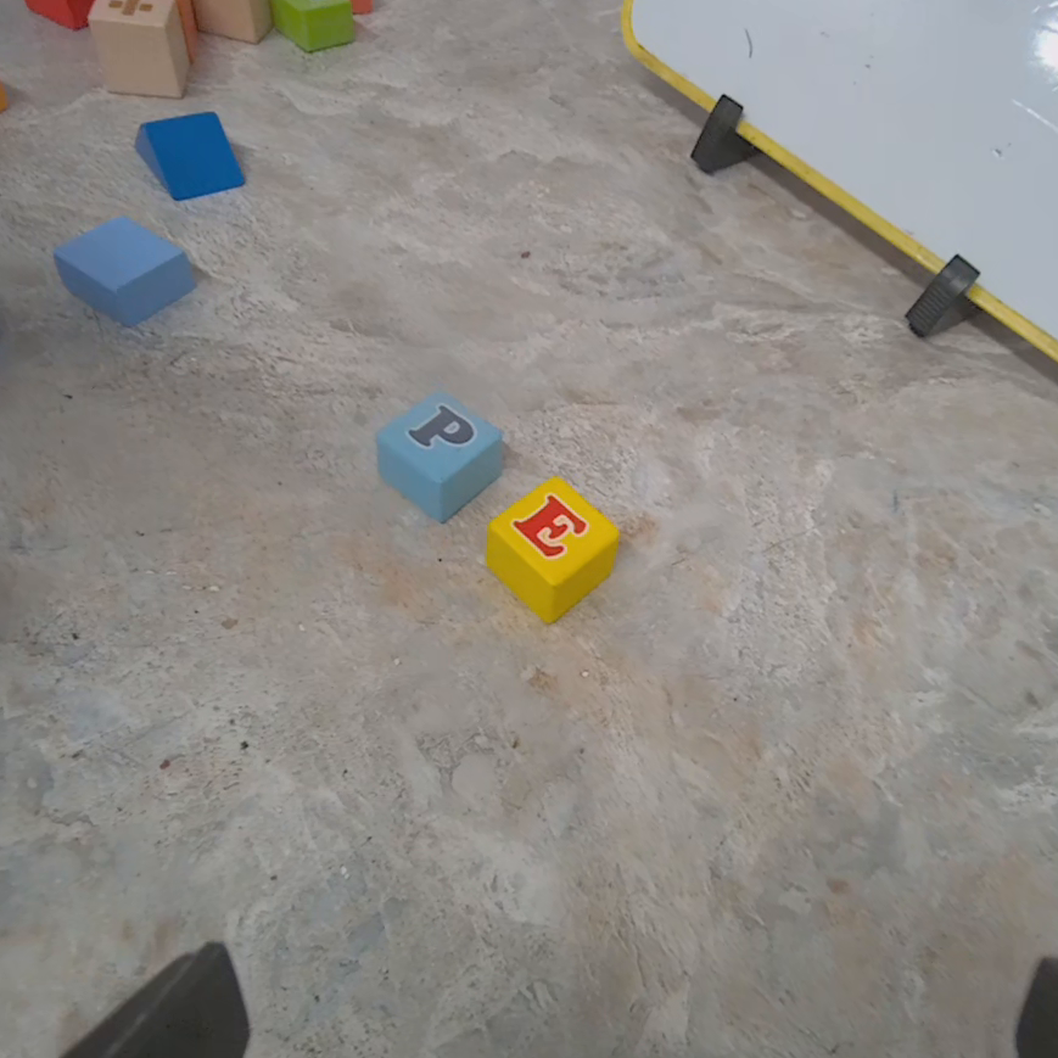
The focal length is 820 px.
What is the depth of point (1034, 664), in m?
0.270
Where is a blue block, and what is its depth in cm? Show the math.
Position in the image: (438, 444)
Endpoints: (406, 496), (470, 413)
Apparent size = sqrt((470 - 406)^2 + (496 - 413)^2) = 105 px
True size: about 3.2 cm
Distance from the camera = focal length * true size / apparent size = 820 * 3.2 / 105 = 25.0 cm
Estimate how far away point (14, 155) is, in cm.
34.3
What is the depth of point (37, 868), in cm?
18.9
